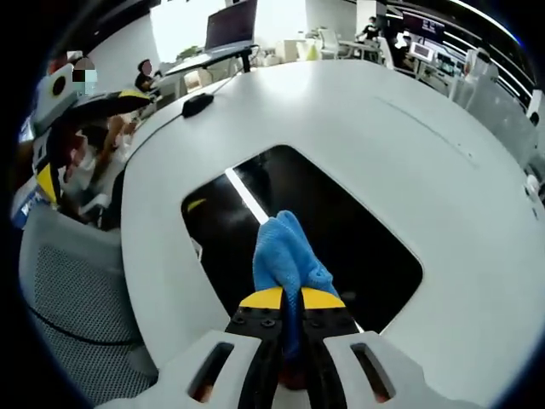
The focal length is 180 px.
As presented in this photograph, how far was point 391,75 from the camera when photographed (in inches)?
20.47

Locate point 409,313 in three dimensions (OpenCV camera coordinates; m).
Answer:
(0.110, 0.092, 0.108)

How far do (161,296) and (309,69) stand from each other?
72.1cm

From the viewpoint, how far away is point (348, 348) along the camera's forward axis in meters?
0.048

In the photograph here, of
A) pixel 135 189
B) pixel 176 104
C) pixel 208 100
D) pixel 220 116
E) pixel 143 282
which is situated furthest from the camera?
pixel 176 104

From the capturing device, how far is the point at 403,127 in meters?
0.258

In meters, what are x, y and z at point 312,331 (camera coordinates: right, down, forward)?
(0.013, 0.052, 0.062)

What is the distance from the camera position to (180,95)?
1509 millimetres

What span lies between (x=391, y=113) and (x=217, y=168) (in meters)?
0.351

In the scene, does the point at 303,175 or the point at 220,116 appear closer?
the point at 303,175

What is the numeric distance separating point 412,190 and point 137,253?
34.4cm

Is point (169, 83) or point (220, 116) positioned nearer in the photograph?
point (220, 116)

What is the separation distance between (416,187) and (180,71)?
812 mm

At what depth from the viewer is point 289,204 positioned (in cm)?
17.6

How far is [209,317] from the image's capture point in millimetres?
124

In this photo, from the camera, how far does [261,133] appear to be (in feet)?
0.844

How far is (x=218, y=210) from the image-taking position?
17.9 cm
